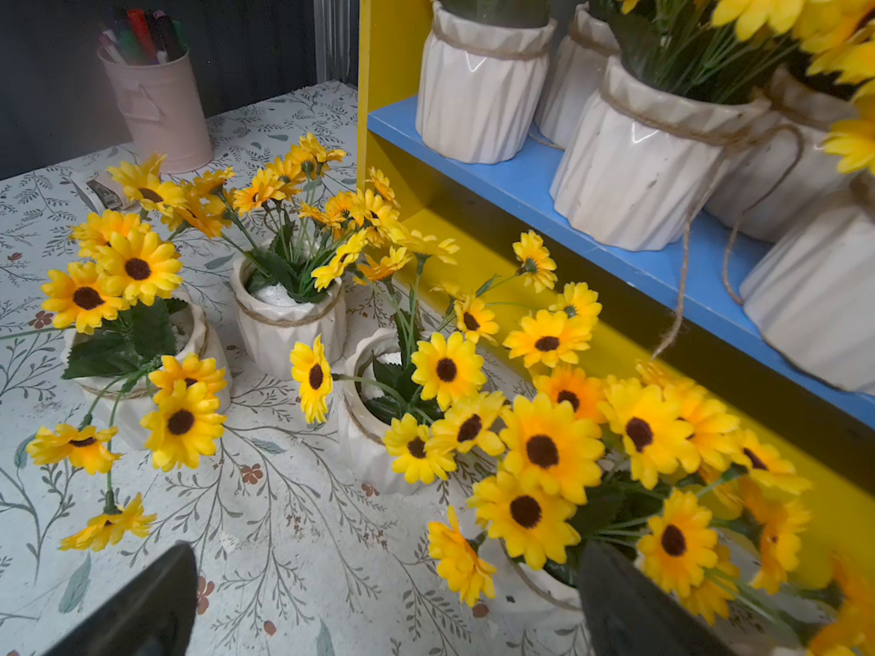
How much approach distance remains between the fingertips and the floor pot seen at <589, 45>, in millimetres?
298 millimetres

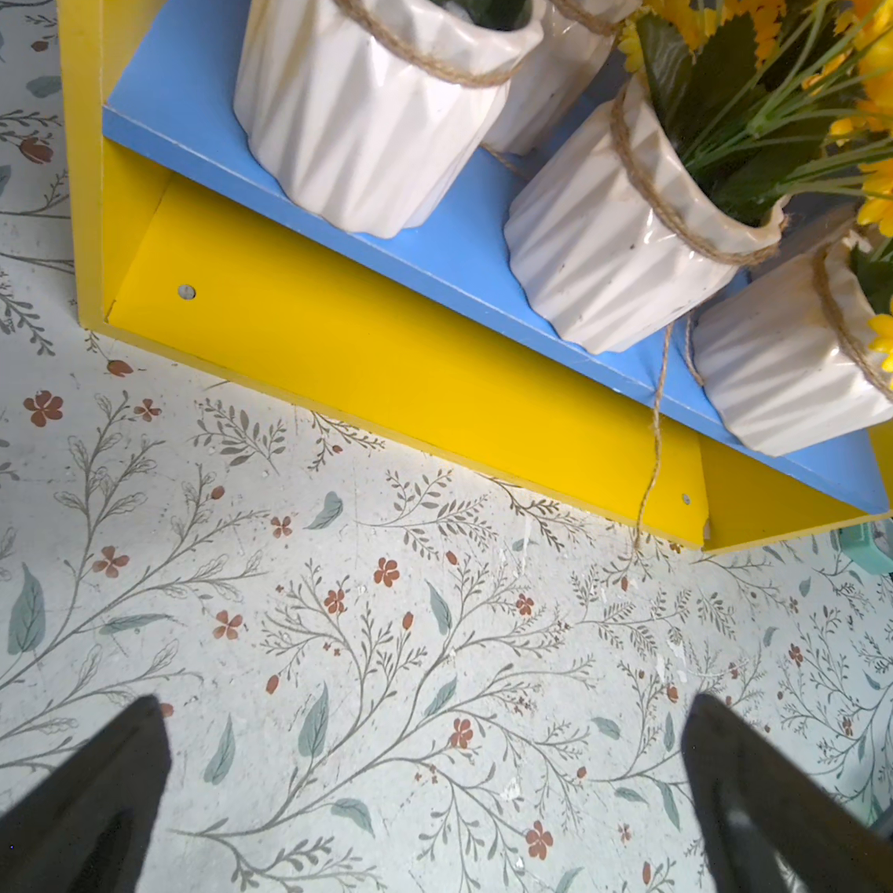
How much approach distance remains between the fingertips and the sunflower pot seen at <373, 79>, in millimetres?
135 millimetres

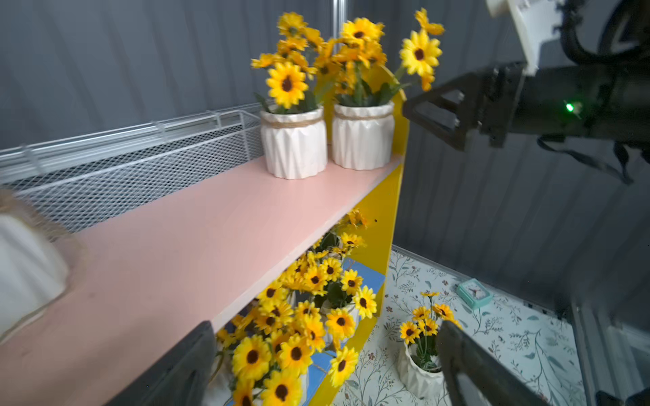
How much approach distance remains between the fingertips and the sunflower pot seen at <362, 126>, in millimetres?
249 millimetres

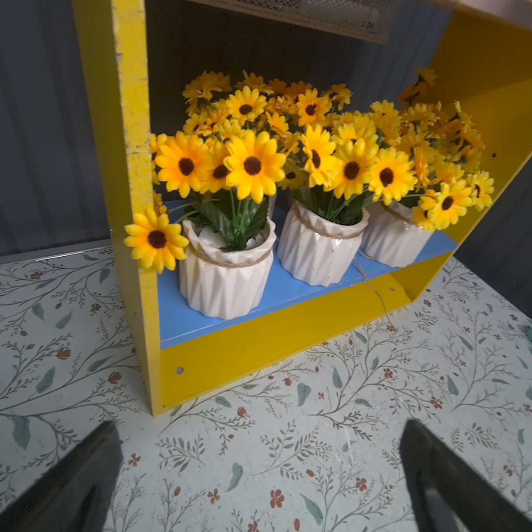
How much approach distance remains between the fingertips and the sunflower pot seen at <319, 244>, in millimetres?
231 millimetres

